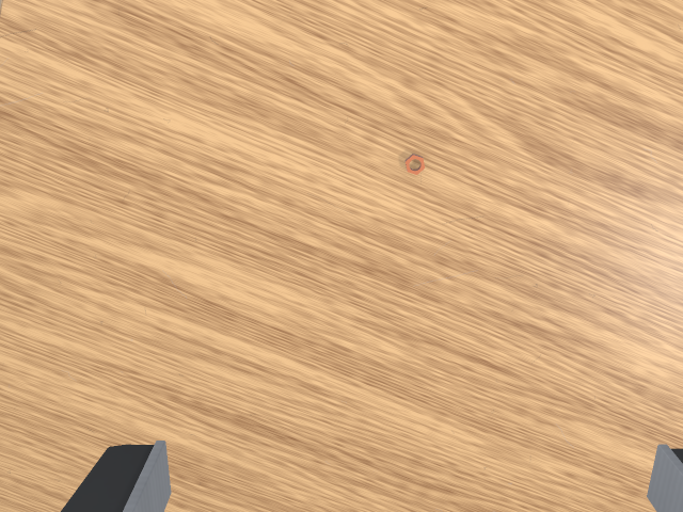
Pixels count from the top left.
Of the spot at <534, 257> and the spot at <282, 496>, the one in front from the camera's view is the spot at <534, 257>.
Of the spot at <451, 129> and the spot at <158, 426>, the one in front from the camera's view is the spot at <451, 129>.
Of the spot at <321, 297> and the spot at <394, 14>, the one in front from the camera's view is the spot at <394, 14>.
